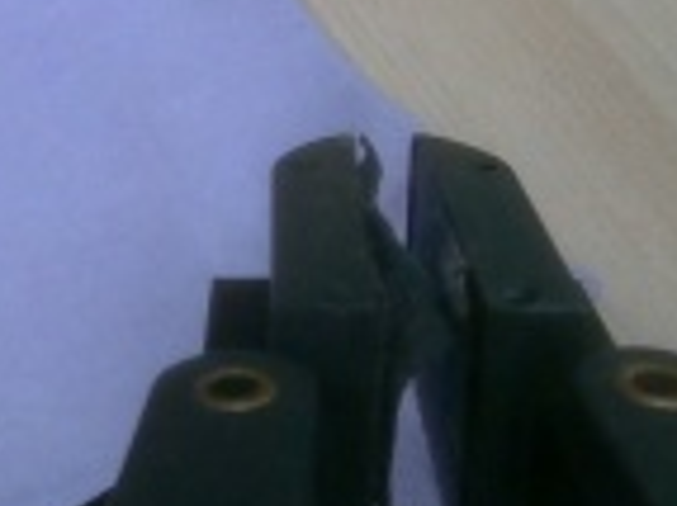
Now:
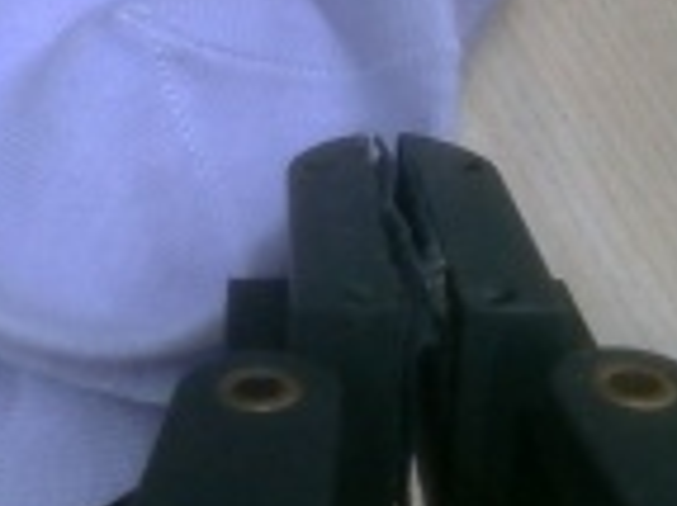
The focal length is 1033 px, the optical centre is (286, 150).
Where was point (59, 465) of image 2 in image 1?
out of view
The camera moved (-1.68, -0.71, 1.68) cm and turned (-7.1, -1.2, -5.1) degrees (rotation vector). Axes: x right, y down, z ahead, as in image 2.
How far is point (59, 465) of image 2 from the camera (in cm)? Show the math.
Match in image 1: out of view, so can't triangulate
Depth by eye ≈ 10.1 cm
